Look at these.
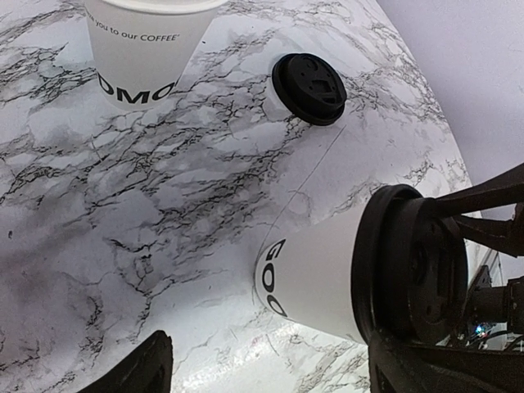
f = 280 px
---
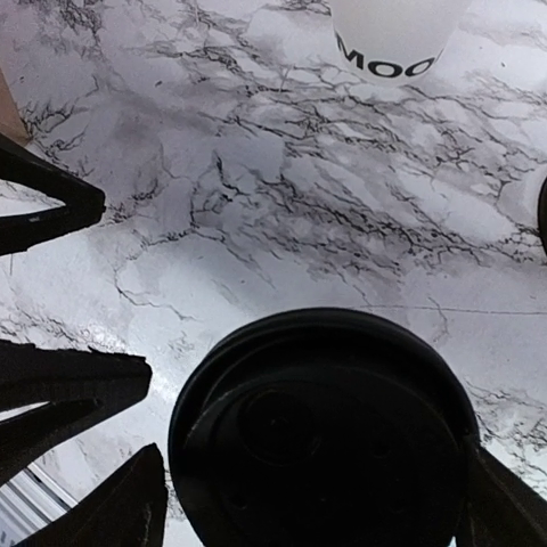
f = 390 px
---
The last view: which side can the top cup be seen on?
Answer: Right.
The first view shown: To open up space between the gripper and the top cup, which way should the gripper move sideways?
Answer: Right.
